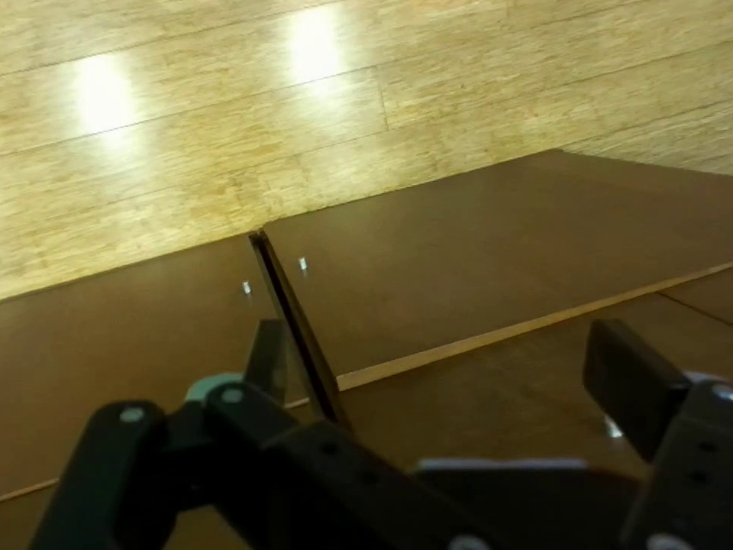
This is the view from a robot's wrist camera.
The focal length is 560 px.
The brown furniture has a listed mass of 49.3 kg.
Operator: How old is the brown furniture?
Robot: Can't tell from the photo.
Operator: depth of the spot at pixel column 67, row 33
(Unit: millimetres) Just the number.
Robot: 1008
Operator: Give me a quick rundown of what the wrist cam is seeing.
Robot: The camera looks down past dark gripper fingers at brown, flat-panelled furniture with a dark gap between two sections. Beyond it is a light plank floor with two bright glare spots. A bit of something teal shows behind the left finger.
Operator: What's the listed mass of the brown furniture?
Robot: Its listed mass is 49.3 kg.
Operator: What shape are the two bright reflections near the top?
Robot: They're roughly rectangular patches with soft, blurry edges.
Operator: Camera-wise, the spot at pixel column 543, row 146 or the wood floor @ column 145, row 137, which is closer?
Robot: wood floor @ column 145, row 137
Operator: I'd like the distance from the camera to the spot at pixel column 263, row 70. (Unit: millimetres) Just the number.
Robot: 1127
Operator: Estimate the camera's range to the spot at pixel column 85, row 137. (Unit: millimetres) Just the number.
Robot: 1067
